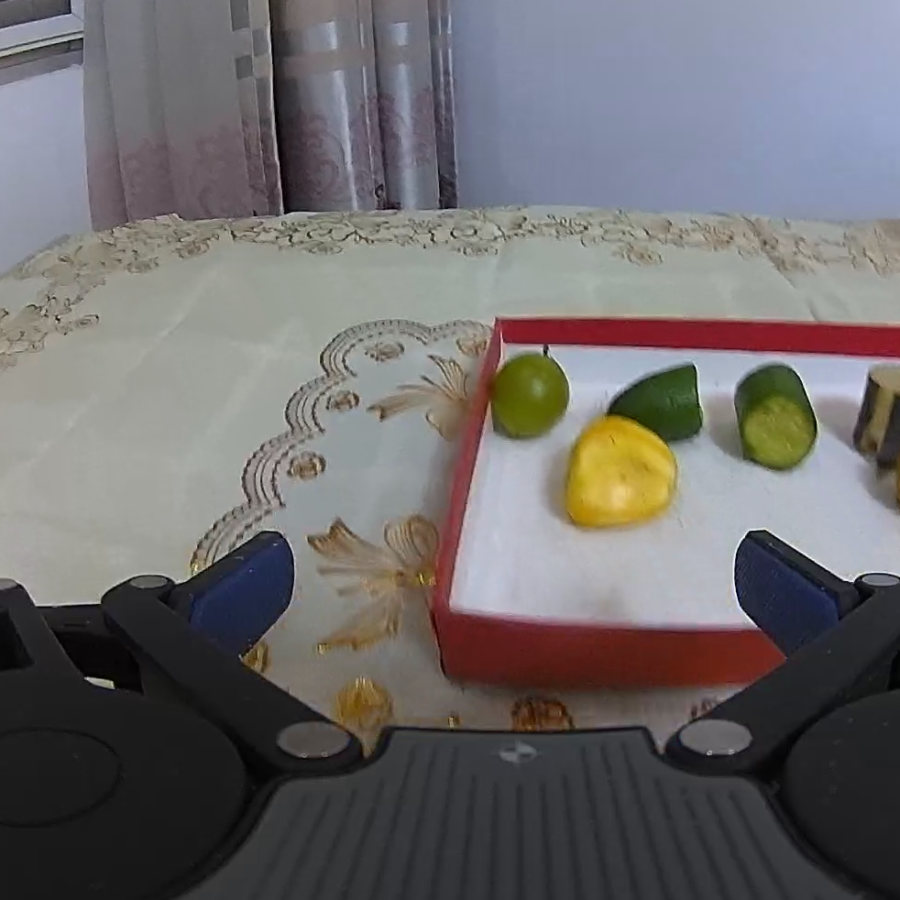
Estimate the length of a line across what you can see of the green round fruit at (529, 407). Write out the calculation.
Real span ≈ 3.6 cm
Endpoints: (529, 353), (529, 437)
Apparent span = 437 - 353 = 84 px
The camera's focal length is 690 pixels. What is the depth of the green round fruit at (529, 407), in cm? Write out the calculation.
Depth = focal length · real span / apparent span = 690 · 3.6 / 84 = 29.6 cm
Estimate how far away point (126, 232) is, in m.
0.593
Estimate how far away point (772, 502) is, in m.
0.256
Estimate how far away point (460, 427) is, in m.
0.312
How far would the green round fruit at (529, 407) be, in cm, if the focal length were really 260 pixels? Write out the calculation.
Depth = focal length · real span / apparent span = 260 · 3.6 / 84 = 11.1 cm
